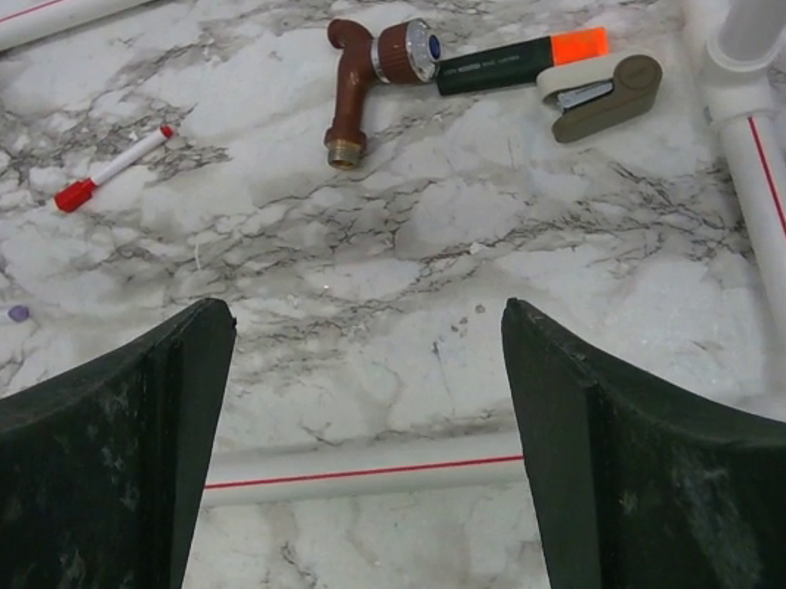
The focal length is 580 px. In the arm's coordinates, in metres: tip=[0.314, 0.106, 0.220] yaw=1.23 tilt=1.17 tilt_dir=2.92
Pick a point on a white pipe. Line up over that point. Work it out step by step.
White pipe: at (475, 460)
Going straight down, the gripper lands at: (471, 367)
Offset right in the image ≈ 0.003 m
Offset up in the image ≈ -0.049 m
Image right, in the arm's axes = (cos(yaw), sin(yaw)) = (cos(1.23), sin(1.23)) = (0.334, 0.942)
Image up, in the arm's axes = (-sin(yaw), cos(yaw)) = (-0.942, 0.334)
Move = offset right × image right + offset up × image up = 0.003 × (0.334, 0.942) + (-0.049) × (-0.942, 0.334) = (0.047, -0.014) m
Target = tip + move = (0.314, 0.106) + (0.047, -0.014) = (0.361, 0.092) m
Length of the move = √(0.047² + (-0.014)²) = 0.049 m
Lined up before the move (within 0.02 m)? 0.049 ≥ 0.02, so no
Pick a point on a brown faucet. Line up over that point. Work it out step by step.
Brown faucet: at (403, 56)
Going straight down, the gripper lands at: (471, 367)
Offset right in the image ≈ -0.025 m
Offset up in the image ≈ 0.181 m
Image right, in the arm's axes = (cos(yaw), sin(yaw)) = (cos(1.23), sin(1.23)) = (0.334, 0.942)
Image up, in the arm's axes = (-sin(yaw), cos(yaw)) = (-0.942, 0.334)
Move = offset right × image right + offset up × image up = -0.025 × (0.334, 0.942) + 0.181 × (-0.942, 0.334) = (-0.179, 0.037) m
Target = tip + move = (0.314, 0.106) + (-0.179, 0.037) = (0.135, 0.143) m
Length of the move = √((-0.179)² + 0.037²) = 0.183 m
Lined up before the move (within 0.02 m)? 0.183 ≥ 0.02, so no
